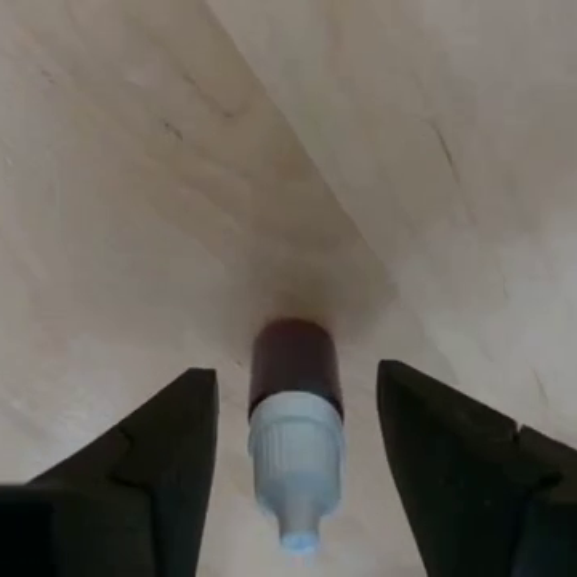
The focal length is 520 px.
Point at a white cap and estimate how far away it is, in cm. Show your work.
Pixel: (295, 443)
Opposite edges: (254, 472), (338, 472)
Size in pixels = 338 − 254 = 84 px
True size ≈ 1.5 cm
Distance = focal length × true size ÷ size in pixels = 520 × 1.5 ÷ 84 = 9.3 cm
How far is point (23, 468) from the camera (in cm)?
14.5
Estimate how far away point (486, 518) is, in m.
0.07
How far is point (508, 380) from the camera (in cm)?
11.6
